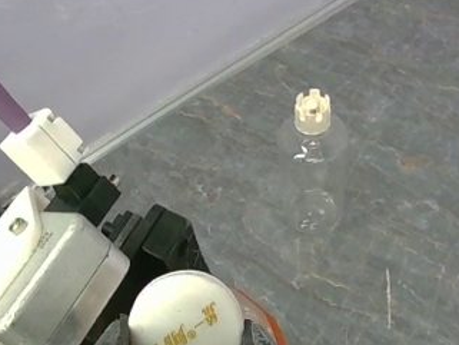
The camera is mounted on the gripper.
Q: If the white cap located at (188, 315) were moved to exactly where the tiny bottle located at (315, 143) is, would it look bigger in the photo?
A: no
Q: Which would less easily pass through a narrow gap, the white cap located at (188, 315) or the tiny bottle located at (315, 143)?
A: the tiny bottle
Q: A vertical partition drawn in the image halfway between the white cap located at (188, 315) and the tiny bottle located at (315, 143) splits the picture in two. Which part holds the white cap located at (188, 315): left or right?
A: left
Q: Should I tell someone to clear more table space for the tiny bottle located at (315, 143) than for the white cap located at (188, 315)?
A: yes
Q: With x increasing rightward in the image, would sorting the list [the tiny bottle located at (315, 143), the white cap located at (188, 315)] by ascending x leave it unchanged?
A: no
